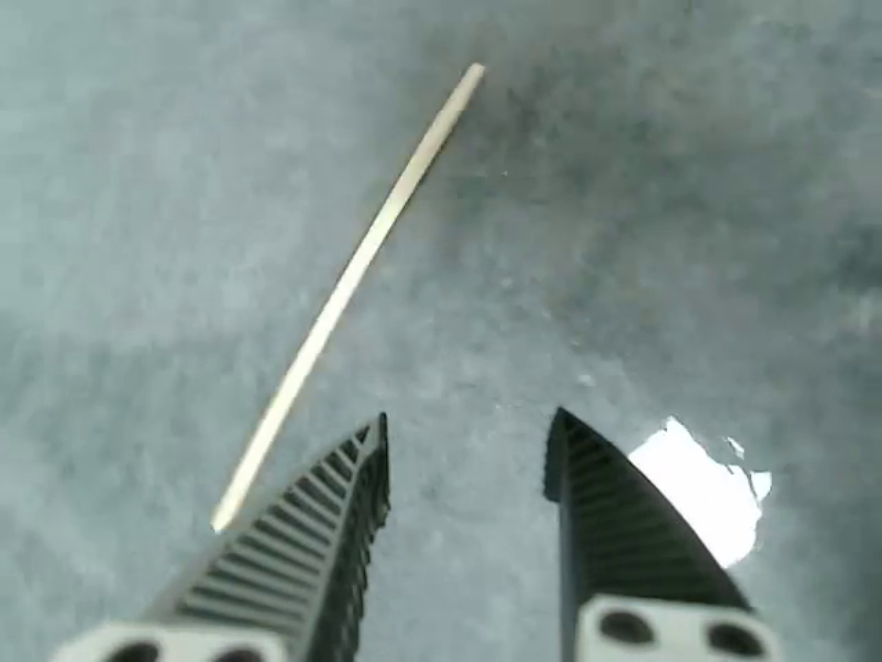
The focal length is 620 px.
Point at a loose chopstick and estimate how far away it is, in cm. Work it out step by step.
Pixel: (352, 283)
Edge pixels: (213, 528), (475, 63)
Apparent size = √((475 − 213)² + (528 − 63)²) = 534 px
Actual size ≈ 20.4 cm
Distance = focal length × actual size / apparent size = 620 × 20.4 / 534 = 23.7 cm
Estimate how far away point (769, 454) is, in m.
0.19
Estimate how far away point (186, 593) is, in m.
0.08
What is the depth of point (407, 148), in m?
0.21
